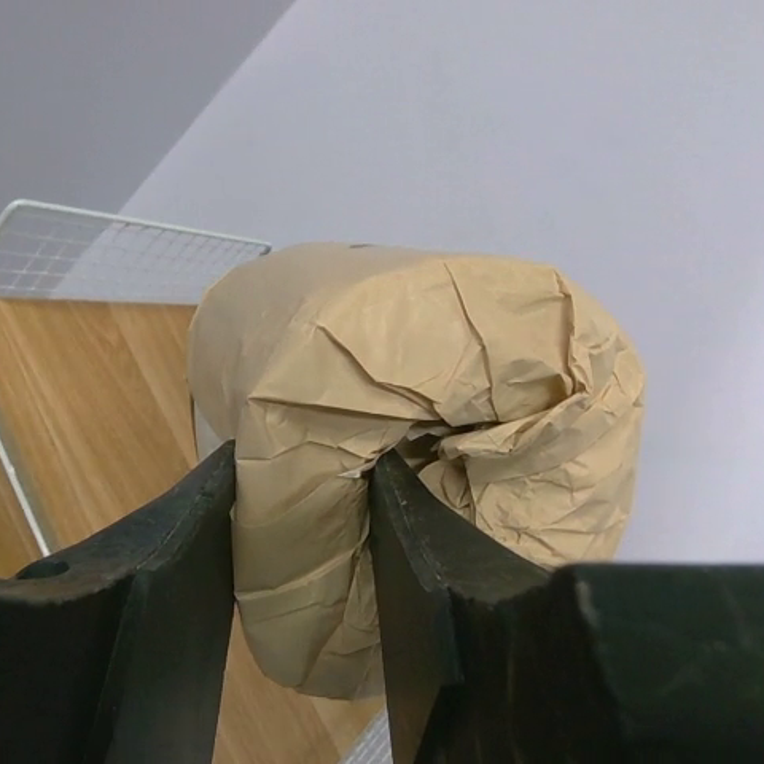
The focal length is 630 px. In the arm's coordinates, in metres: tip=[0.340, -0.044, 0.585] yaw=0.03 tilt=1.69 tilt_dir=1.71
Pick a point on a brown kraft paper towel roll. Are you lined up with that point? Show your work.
Brown kraft paper towel roll: at (336, 354)
Going straight down, the gripper lands at: (306, 456)
Offset right in the picture ≈ -0.019 m (measured in the arm's xy plane; from this camera angle, the point appears right of the landing spot)
Offset up in the picture ≈ -0.007 m (measured in the arm's xy plane; from this camera angle, the point appears above the landing spot)
Picture right, in the arm's axes = (cos(yaw), sin(yaw)) = (cos(0.03), sin(0.03)) = (1.000, 0.030)
Picture up, in the arm's axes = (-sin(yaw), cos(yaw)) = (-0.030, 1.000)
Move = offset right · picture right + offset up · picture up = -0.019 · (1.000, 0.030) + (-0.007) · (-0.030, 1.000) = (-0.019, -0.008) m
New position = tip + move = (0.340, -0.044) + (-0.019, -0.008) = (0.321, -0.052) m
Length of the move = √((-0.019)² + (-0.008)²) = 0.021 m
Lined up (within 0.02 m)? 0.021 ≥ 0.02, so no
